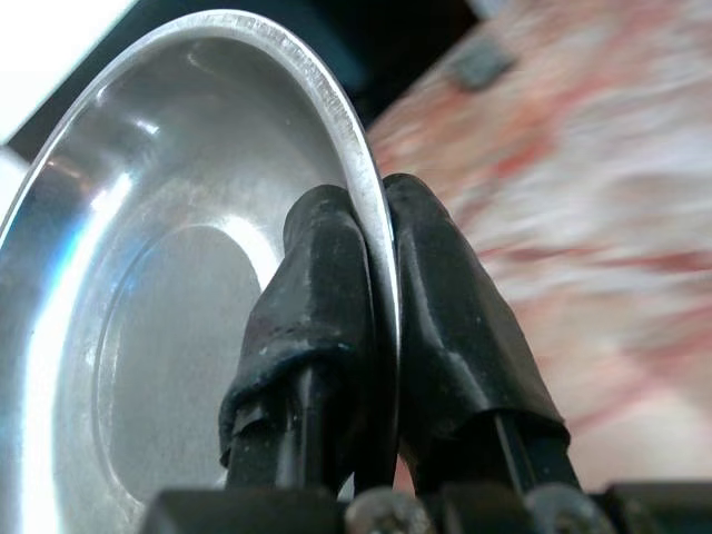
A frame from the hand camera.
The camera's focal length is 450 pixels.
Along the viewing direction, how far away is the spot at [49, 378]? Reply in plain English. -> In this image, the depth of the spot at [49, 378] is roughly 17.8 centimeters.
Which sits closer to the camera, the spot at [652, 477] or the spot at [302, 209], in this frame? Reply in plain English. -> Weighing the spot at [652, 477] against the spot at [302, 209] for camera distance, the nearer is the spot at [302, 209].
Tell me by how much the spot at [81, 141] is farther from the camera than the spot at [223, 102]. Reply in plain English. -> Relative to the spot at [223, 102], the spot at [81, 141] is further back by 3.3 centimeters.
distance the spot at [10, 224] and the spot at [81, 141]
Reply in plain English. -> Between the spot at [10, 224] and the spot at [81, 141], the distance is 4.6 centimeters.
